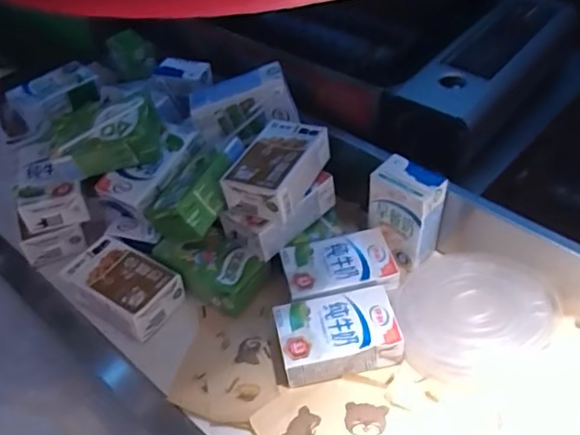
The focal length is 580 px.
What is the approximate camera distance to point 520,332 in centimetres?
48.8

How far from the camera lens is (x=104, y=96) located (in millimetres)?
690

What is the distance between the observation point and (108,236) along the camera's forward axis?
61.7cm

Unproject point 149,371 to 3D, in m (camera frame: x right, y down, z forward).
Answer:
(-0.134, 0.146, 0.552)

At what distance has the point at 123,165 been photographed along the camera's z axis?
2.029ft

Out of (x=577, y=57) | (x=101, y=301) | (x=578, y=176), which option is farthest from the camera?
(x=578, y=176)

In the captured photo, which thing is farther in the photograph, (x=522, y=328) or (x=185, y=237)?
(x=185, y=237)

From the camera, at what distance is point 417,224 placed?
1.833 feet

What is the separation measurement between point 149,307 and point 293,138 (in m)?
0.220

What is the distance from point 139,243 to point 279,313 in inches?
7.01

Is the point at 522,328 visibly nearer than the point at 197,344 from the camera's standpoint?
Yes

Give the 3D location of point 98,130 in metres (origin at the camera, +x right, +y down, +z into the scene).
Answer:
(-0.198, -0.089, 0.597)

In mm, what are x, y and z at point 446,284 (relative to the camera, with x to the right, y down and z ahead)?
(150, 64, 553)

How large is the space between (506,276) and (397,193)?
0.418 ft

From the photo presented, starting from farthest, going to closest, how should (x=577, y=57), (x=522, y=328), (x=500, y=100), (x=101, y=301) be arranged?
(x=577, y=57), (x=500, y=100), (x=101, y=301), (x=522, y=328)

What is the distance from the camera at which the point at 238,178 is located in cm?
55.5

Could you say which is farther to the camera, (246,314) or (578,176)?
(578,176)

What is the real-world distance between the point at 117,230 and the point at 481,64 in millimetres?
439

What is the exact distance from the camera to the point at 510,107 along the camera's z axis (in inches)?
25.89

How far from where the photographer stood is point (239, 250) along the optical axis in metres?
0.600

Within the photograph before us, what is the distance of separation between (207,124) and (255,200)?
12.6 centimetres

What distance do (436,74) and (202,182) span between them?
0.280 meters

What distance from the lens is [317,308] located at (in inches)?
21.11
